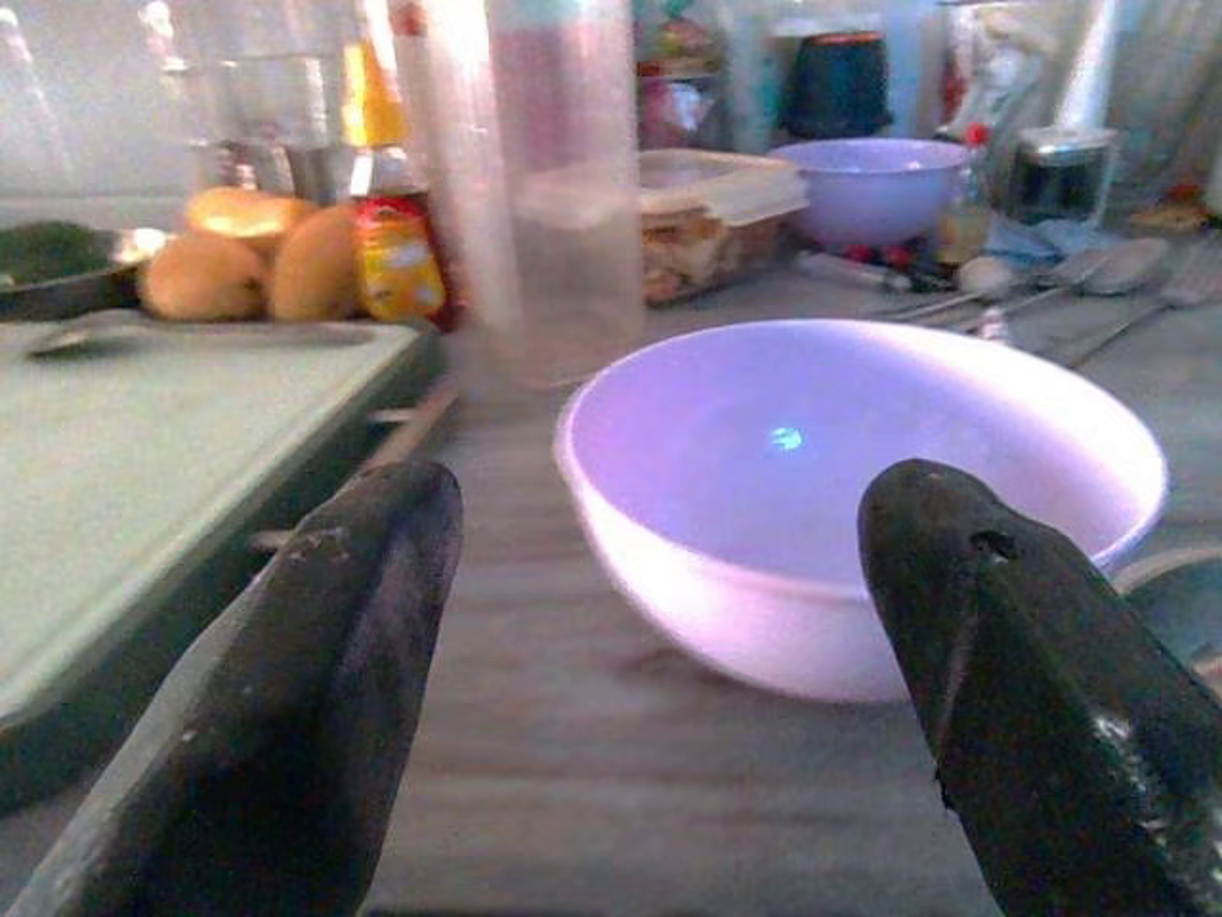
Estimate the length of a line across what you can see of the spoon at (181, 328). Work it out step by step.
Physical size: about 15.6 cm
Edges: (44, 335), (334, 322)
Apparent size = sqrt((334 - 44)^2 + (335 - 322)^2) = 290 px
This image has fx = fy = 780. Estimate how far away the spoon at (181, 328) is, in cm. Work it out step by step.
Depth = focal length * physical size / apparent size = 780 * 15.6 / 290 = 42.0 cm
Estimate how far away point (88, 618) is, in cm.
21.9
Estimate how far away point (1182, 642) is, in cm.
19.6
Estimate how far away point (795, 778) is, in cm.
18.3
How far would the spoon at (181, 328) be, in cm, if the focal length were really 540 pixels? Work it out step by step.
Depth = focal length * physical size / apparent size = 540 * 15.6 / 290 = 29.0 cm
